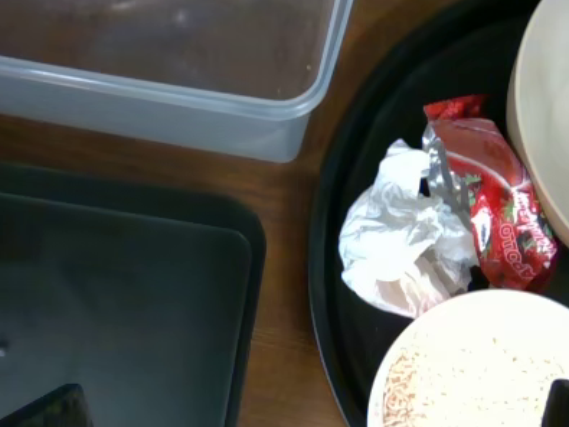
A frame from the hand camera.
Moving the rice which way, right or left, would make it less off-centre in the picture? Format: JSON
Answer: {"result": "left"}
Suppose a hand presses on the camera-view left side of the red wrapper and shoves it sideways; will the red wrapper go away from the gripper or toward the gripper? Format: JSON
Answer: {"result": "away from the gripper"}
If you index the photo as a matrix with rows counted from the top, does the red wrapper sit in an earlier row than the rice? Format: JSON
Answer: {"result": "yes"}
